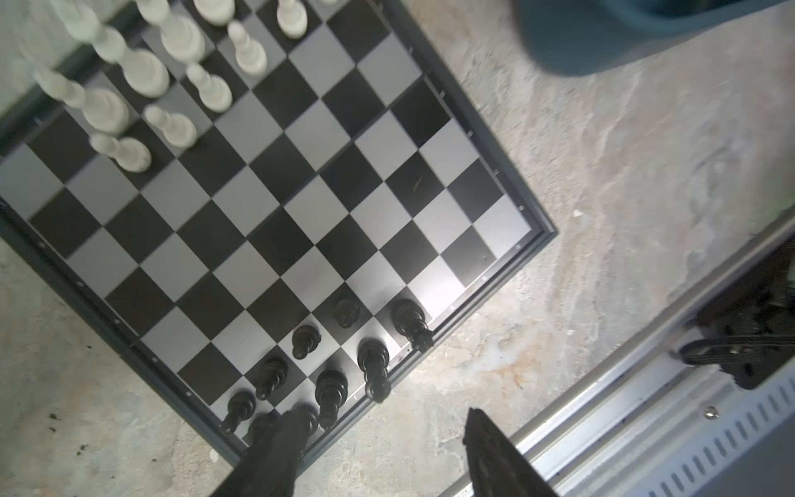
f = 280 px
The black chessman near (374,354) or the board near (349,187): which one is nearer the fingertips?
black chessman

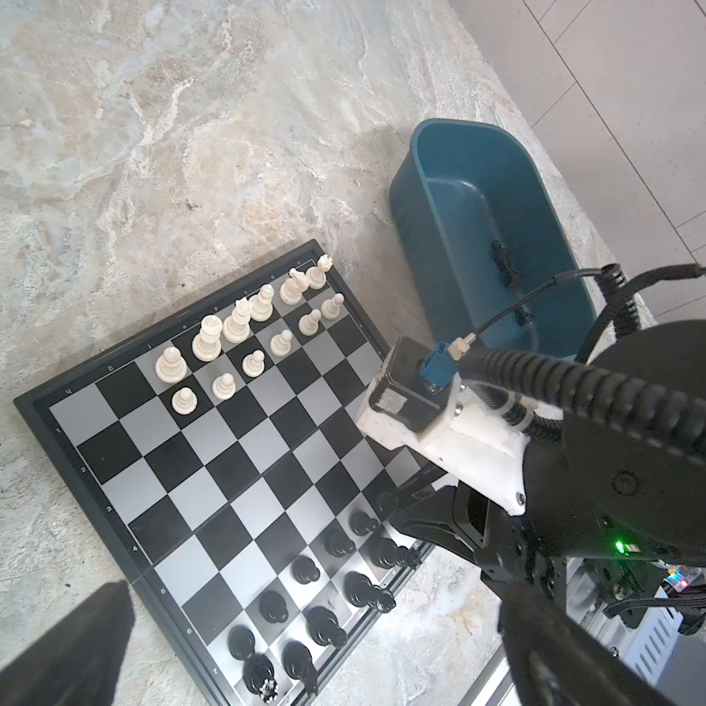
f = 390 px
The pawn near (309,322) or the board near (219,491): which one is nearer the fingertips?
board

